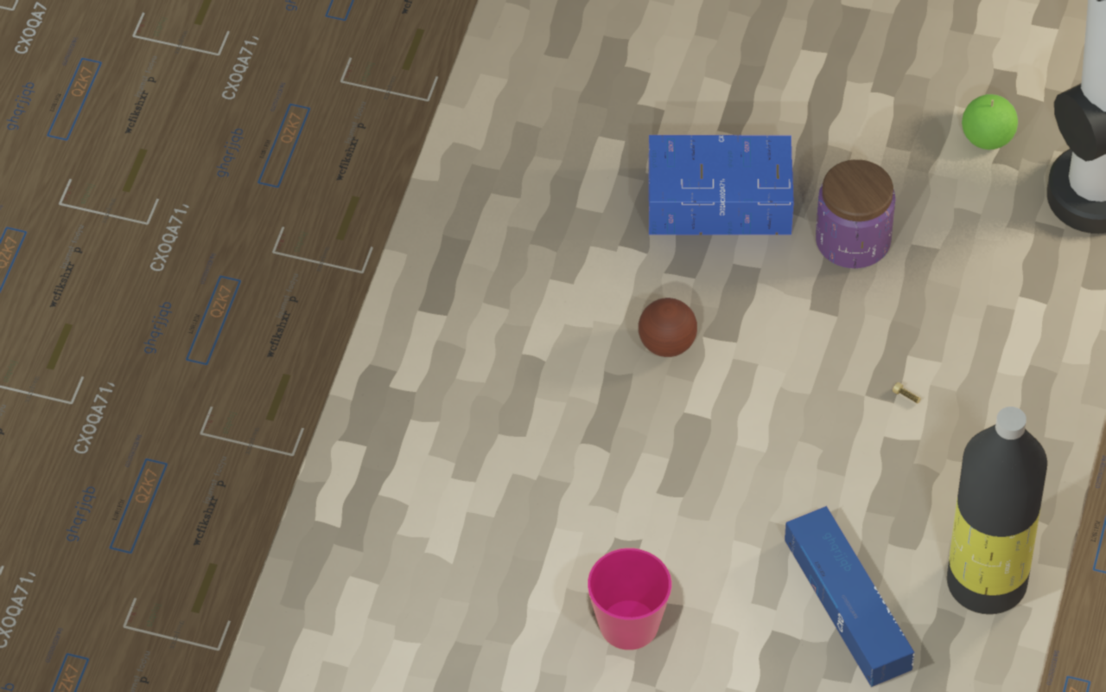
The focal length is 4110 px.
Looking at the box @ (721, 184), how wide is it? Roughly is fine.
0.1 metres
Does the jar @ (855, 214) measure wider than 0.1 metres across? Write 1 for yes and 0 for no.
0
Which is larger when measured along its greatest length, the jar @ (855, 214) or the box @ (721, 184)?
the box
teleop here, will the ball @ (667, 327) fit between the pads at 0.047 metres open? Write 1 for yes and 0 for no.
0
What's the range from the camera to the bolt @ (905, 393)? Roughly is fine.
4.6 metres
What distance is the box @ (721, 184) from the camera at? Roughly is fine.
4.7 metres
